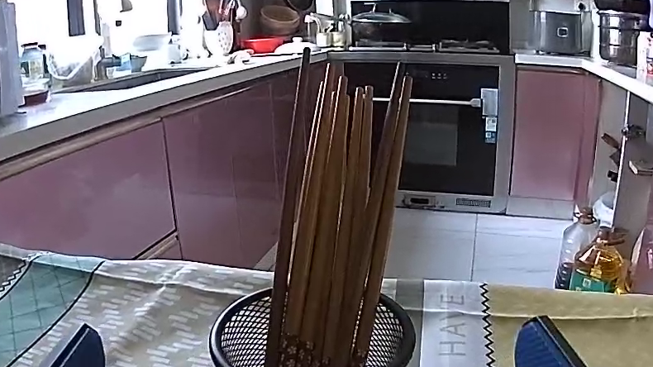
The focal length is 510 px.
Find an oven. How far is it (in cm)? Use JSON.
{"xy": [461, 104], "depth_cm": 227.7}
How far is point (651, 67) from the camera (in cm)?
148.1
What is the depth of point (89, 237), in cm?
98.0
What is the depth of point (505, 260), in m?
1.949
